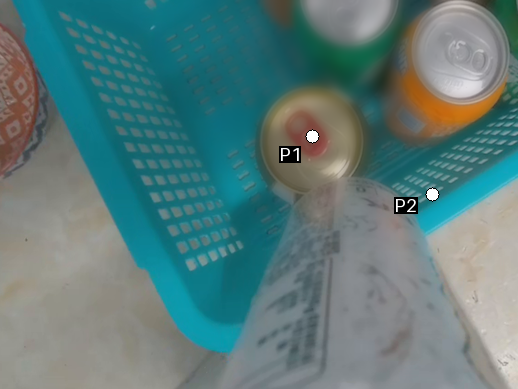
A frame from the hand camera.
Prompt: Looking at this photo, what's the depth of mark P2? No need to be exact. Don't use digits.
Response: Two hundred fifty millimetres

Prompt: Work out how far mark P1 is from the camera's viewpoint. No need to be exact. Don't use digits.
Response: Two hundred forty-one millimetres

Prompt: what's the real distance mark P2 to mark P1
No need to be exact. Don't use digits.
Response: Seventy-six millimetres

